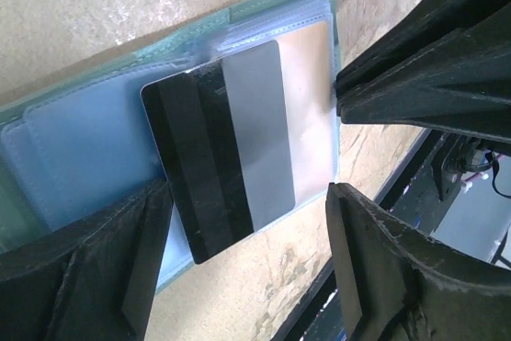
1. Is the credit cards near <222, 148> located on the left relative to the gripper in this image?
yes
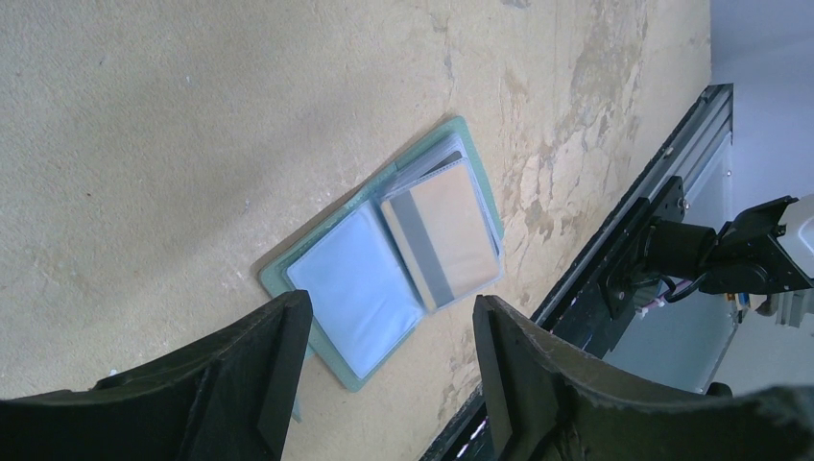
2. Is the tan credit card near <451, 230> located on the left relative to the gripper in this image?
no
